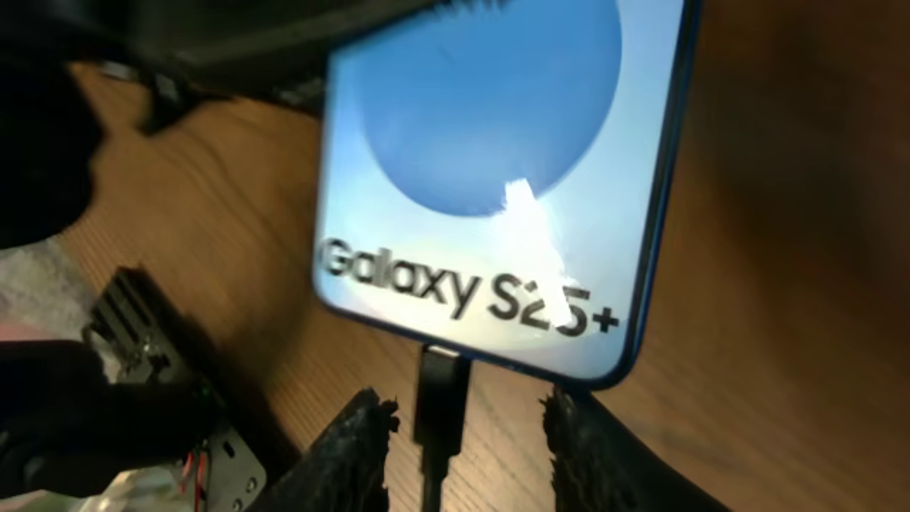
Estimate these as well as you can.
To aim at the phone at column 504, row 107, where should the TCP go, across and up or down, in centimetres? Answer: You'd go 1.0 centimetres right and 6.1 centimetres up.
How far ahead, along the approach direction, is the phone at column 504, row 107 from the gripper fingers, in centimetres? Answer: Around 1.5 centimetres to go.
